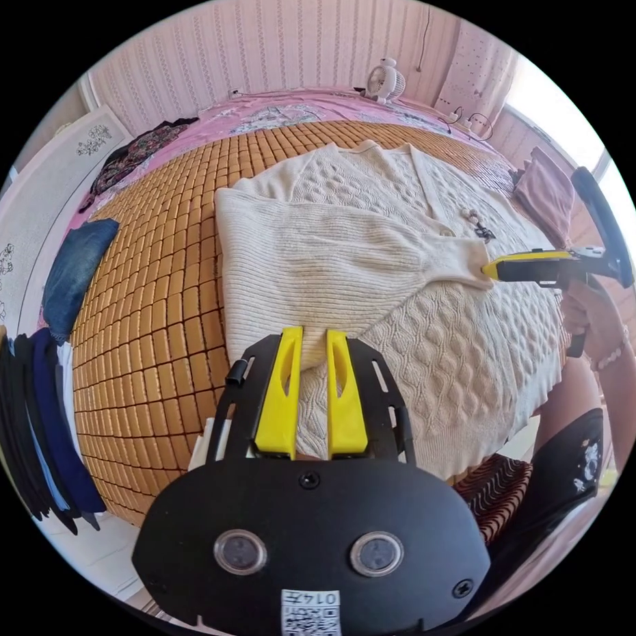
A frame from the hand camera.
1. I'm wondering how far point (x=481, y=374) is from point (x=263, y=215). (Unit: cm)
About 30.1 centimeters.
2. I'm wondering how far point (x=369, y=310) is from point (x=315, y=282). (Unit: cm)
About 5.6 centimeters.
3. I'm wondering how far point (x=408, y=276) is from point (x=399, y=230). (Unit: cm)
About 6.2 centimeters.
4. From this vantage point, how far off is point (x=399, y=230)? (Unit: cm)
About 19.9 centimeters.
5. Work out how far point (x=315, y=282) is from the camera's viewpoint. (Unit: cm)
About 17.8 centimeters.
